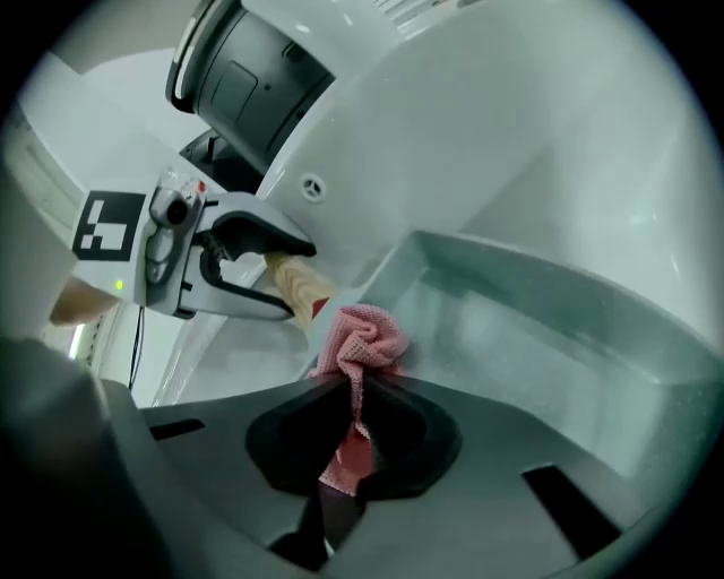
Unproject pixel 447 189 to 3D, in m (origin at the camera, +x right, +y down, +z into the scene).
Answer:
(0.056, -0.063, 0.096)

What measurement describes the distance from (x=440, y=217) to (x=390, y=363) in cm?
11.0

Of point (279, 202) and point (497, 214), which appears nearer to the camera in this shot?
point (497, 214)

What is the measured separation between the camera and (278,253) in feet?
0.545

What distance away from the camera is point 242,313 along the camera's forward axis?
0.119m

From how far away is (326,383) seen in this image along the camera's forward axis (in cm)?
8.5

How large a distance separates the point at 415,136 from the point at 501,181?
58 millimetres

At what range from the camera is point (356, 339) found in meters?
0.106

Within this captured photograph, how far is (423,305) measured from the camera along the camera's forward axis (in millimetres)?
115

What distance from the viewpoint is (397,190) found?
0.365 ft

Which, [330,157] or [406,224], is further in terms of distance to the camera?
[406,224]

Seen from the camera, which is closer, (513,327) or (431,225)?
(513,327)

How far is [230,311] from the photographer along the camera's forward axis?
11.4 centimetres

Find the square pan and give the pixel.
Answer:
(543,329)

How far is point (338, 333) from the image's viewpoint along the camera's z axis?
0.112 m

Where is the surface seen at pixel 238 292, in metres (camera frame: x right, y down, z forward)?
(-0.098, 0.005, 0.119)

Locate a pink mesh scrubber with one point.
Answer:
(364, 340)

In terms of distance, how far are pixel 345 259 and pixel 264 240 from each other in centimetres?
8.8

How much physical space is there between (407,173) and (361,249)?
0.090 m
